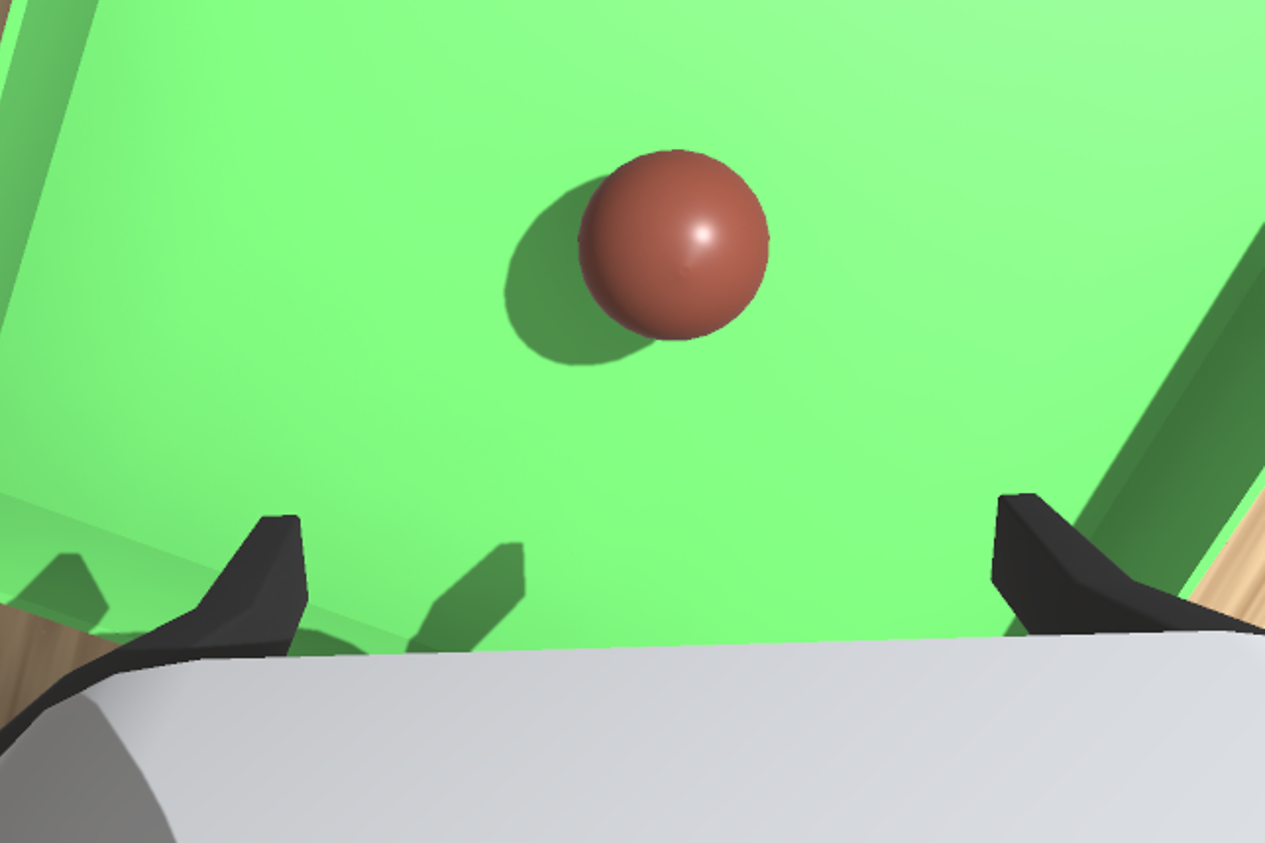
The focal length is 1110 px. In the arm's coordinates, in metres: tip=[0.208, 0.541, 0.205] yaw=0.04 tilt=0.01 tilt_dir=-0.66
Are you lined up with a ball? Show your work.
Ball: pixel (672, 244)
Going straight down, the gripper lands at: (605, 304)
Gap right in the picture ≈ 0.012 m
Gap up in the picture ≈ 0.024 m
Picture right, in the arm's axes = (cos(yaw), sin(yaw)) = (cos(0.04), sin(0.04)) = (0.999, 0.040)
Picture up, in the arm's axes = (-sin(yaw), cos(yaw)) = (-0.040, 0.999)
Move = gap right × picture right + gap up × picture up = 0.012 × (0.999, 0.040) + 0.024 × (-0.040, 0.999) = (0.011, 0.024) m
New position = tip + move = (0.208, 0.541) + (0.011, 0.024) = (0.219, 0.565) m
Distance to move = √(0.011² + 0.024²) = 0.026 m
Lined up (within 0.02 m)? 0.026 ≥ 0.02, so no
